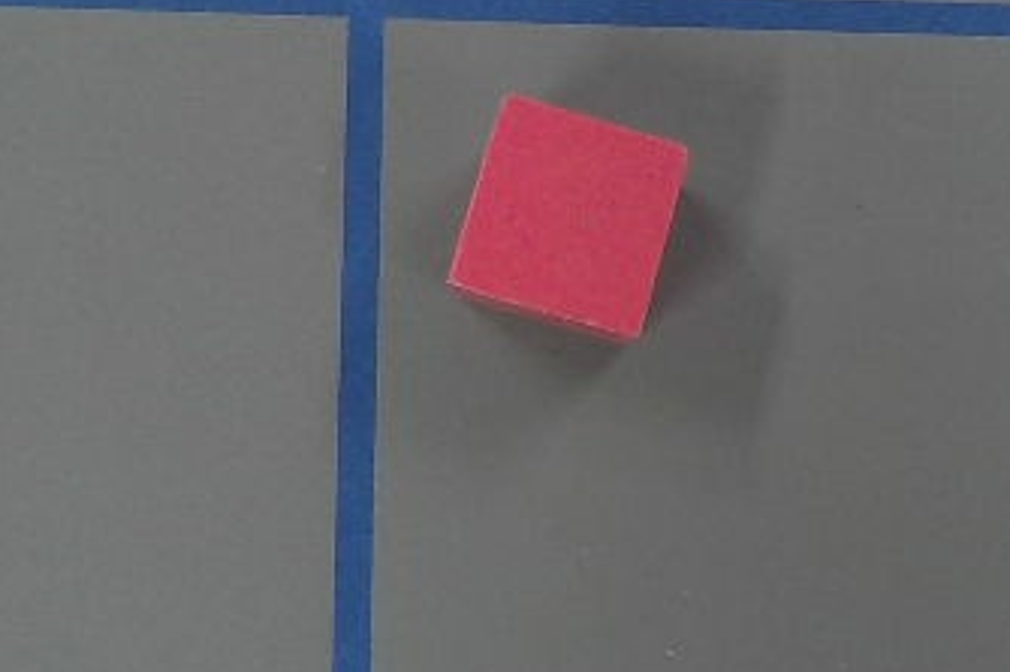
Planning a pinch grasp on the red block at (568, 224): how wide is it?
Options: 4.9 centimeters | 21.6 centimeters | 10.2 centimeters
4.9 centimeters
